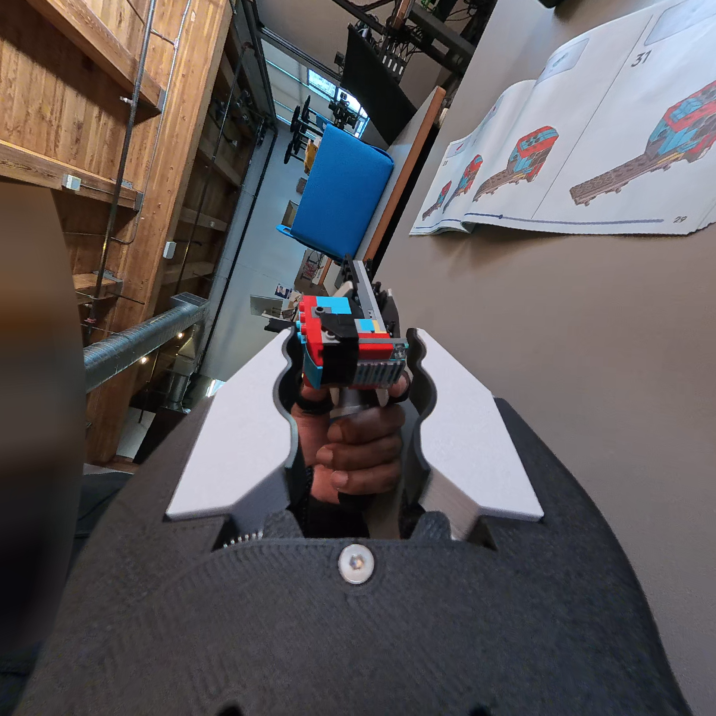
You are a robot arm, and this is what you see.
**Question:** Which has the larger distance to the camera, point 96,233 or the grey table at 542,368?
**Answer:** It would be point 96,233.

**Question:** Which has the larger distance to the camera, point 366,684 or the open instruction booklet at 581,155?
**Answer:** It would be the open instruction booklet at 581,155.

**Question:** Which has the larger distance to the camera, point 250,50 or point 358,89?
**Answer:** It would be point 250,50.

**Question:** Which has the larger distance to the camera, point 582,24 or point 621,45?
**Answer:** It would be point 582,24.

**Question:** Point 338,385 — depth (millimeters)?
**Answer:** It's about 146 mm away.

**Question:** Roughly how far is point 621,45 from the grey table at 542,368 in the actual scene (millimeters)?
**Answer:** About 200 mm, straight-line.

